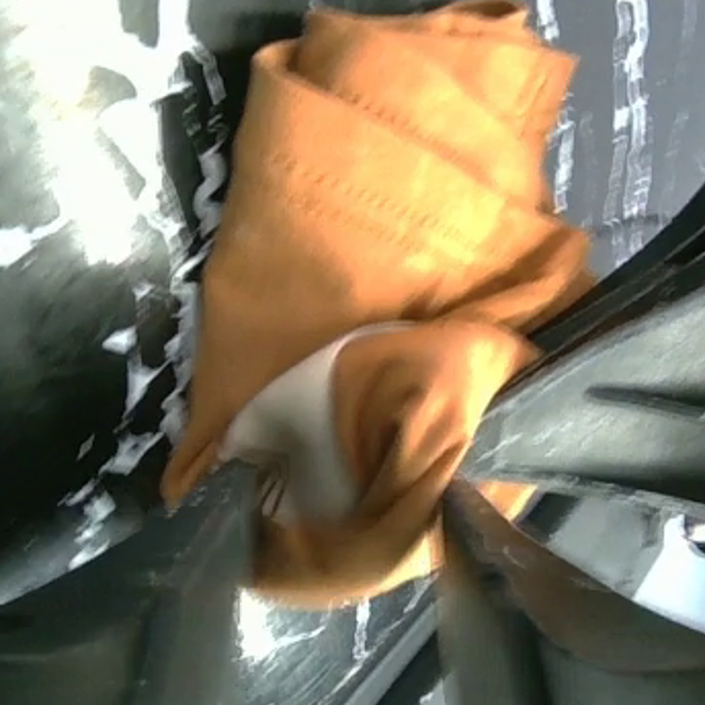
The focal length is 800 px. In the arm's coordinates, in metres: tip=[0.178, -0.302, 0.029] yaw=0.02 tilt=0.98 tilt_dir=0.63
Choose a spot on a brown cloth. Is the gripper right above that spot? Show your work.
Brown cloth: pixel (392, 197)
Going straight down, the gripper lands at: (337, 478)
Gap right in the image ≈ 0.010 m
Gap up in the image ≈ 0.051 m
Image right, in the arm's axes = (cos(yaw), sin(yaw)) = (cos(0.02), sin(0.02)) = (1.000, 0.020)
Image up, in the arm's axes = (-sin(yaw), cos(yaw)) = (-0.020, 1.000)
Move = gap right × image right + gap up × image up = 0.010 × (1.000, 0.020) + 0.051 × (-0.020, 1.000) = (0.009, 0.051) m
New position = tip + move = (0.178, -0.302) + (0.009, 0.051) = (0.187, -0.251) m
Length of the move = √(0.009² + 0.051²) = 0.052 m
Lined up (within 0.02 m)? 0.052 ≥ 0.02, so no
